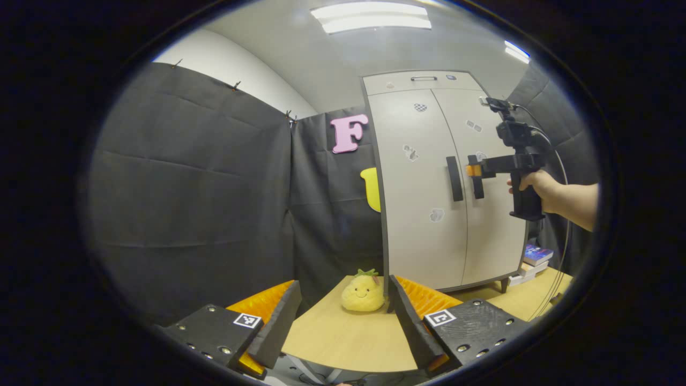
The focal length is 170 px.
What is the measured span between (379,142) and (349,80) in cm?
224.6

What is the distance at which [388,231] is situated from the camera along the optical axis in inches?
19.40

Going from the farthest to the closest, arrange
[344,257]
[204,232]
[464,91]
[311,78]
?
1. [311,78]
2. [344,257]
3. [204,232]
4. [464,91]

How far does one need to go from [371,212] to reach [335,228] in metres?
0.255

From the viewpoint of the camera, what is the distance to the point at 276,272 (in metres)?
0.891

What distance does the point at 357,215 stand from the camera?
1.074 metres

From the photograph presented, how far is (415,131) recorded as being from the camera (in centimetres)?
47.5

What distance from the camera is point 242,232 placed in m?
0.752

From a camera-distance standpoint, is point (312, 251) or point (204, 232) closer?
point (204, 232)

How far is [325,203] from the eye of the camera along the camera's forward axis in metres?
1.113

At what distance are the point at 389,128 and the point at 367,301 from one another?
73.8cm

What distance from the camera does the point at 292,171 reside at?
1167 millimetres

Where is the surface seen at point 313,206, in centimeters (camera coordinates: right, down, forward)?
(-19.1, 6.4, 112.2)

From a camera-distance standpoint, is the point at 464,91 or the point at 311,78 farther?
the point at 311,78

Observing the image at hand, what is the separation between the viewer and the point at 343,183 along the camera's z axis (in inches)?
43.38

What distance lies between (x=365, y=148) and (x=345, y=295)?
3.203 feet

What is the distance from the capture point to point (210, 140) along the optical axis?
610 mm

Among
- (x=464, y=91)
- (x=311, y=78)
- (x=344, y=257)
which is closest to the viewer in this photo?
(x=464, y=91)

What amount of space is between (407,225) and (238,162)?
0.861 meters

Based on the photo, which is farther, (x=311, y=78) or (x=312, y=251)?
(x=311, y=78)

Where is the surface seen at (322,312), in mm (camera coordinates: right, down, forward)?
(-84, 575, 593)

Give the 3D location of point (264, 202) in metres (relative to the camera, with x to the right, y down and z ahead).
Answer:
(-0.450, 0.031, 0.923)

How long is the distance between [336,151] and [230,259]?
3.229 feet
